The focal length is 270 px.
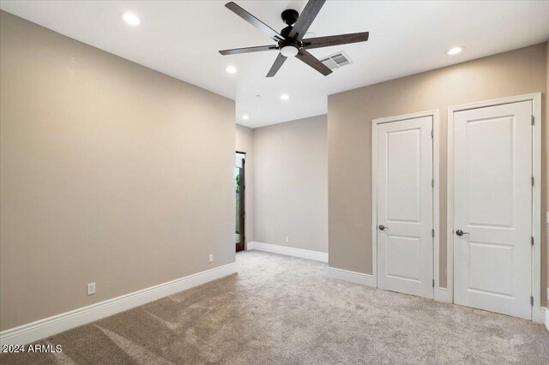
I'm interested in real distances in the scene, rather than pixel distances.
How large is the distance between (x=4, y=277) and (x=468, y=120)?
506 cm

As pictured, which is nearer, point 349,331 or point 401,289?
point 349,331

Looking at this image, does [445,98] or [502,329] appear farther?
[445,98]

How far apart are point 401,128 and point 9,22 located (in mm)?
4400

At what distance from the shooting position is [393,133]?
12.4 ft

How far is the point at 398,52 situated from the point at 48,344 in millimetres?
4639

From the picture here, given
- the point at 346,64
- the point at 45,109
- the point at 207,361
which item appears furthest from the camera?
the point at 346,64

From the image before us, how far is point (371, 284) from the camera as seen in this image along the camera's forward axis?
3.92 metres

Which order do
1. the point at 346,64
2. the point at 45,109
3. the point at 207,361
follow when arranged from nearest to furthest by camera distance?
the point at 207,361 < the point at 45,109 < the point at 346,64

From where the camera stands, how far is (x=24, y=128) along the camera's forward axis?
248 centimetres

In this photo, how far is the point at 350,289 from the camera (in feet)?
12.6

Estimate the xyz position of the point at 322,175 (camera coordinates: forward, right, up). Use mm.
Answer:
(5559, 990, 152)

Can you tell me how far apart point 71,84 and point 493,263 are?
5051mm

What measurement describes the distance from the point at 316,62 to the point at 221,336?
277cm

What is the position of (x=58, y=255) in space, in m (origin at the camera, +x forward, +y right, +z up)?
(2.68, -2.16, -0.74)

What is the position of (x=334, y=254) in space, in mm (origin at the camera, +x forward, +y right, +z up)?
(4309, 975, -1155)

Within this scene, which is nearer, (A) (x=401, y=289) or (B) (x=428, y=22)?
(B) (x=428, y=22)

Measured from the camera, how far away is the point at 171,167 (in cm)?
372

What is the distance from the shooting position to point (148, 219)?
3441mm

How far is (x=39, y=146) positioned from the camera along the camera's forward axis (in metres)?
2.58

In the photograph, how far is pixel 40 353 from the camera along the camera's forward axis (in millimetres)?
2338

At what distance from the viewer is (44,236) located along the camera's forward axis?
2590mm

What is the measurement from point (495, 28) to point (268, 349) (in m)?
3.72
